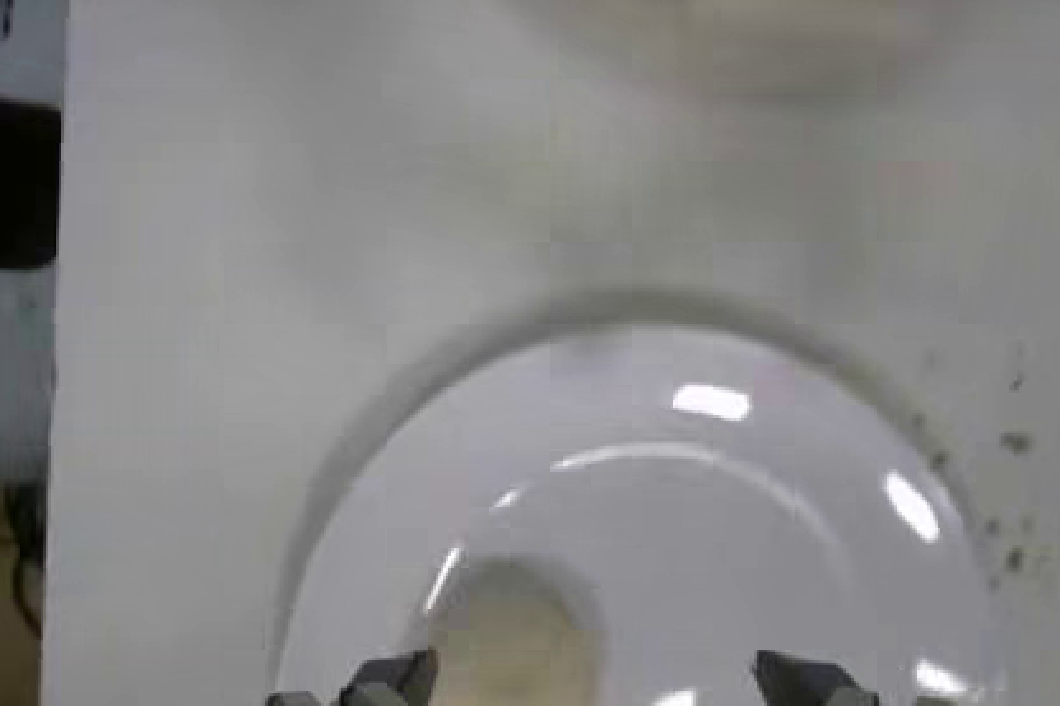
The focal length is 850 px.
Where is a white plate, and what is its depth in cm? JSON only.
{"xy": [648, 462], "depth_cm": 37.0}
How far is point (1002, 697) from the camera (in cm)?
38.3
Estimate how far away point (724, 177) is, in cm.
38.0
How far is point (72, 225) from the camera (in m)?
0.355
